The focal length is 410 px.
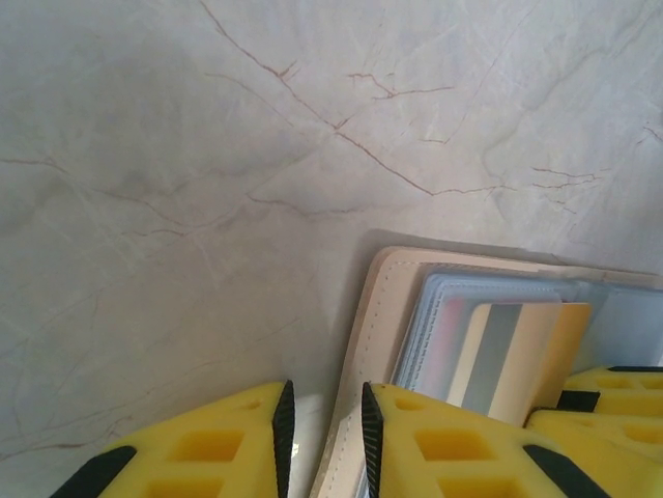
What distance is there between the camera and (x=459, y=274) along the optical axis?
102 mm

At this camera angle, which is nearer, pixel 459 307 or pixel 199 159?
pixel 199 159

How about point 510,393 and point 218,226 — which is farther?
point 510,393

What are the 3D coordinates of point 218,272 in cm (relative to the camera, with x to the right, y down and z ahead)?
(-2.0, 0.4, 7.6)

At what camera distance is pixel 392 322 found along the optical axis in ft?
0.318

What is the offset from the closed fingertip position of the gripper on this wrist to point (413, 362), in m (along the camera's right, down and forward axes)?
(0.021, -0.007, 0.009)

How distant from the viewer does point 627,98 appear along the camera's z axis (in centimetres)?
12.2

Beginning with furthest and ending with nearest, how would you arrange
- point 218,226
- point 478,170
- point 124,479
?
point 478,170 → point 218,226 → point 124,479

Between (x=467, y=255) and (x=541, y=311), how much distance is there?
0.031 meters

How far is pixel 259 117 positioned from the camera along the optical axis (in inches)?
2.82

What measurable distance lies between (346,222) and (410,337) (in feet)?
0.111

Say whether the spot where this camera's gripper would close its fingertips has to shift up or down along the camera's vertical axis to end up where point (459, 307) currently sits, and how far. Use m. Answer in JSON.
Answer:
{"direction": "up", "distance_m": 0.021}

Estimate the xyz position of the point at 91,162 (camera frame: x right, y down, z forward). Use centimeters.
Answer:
(-3.6, -1.3, 6.1)

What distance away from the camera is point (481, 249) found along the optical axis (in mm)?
111

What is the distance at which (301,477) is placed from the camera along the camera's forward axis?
10.4cm

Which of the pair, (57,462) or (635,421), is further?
(635,421)

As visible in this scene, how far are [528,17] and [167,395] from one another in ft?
0.377

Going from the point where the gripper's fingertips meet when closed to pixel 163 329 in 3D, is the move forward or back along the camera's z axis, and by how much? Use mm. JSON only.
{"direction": "back", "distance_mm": 18}

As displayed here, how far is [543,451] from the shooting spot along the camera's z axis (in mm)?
60

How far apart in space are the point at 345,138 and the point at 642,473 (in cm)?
10.5

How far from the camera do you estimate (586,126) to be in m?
0.116

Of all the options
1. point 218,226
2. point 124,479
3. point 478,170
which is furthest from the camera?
point 478,170

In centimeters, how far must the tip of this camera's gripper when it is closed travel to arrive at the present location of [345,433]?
1.5

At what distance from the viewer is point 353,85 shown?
0.078 m

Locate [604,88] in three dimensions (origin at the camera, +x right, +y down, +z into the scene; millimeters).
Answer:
(80, -46, 115)

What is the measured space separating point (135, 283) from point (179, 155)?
0.023 meters

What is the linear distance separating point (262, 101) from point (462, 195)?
0.056 m
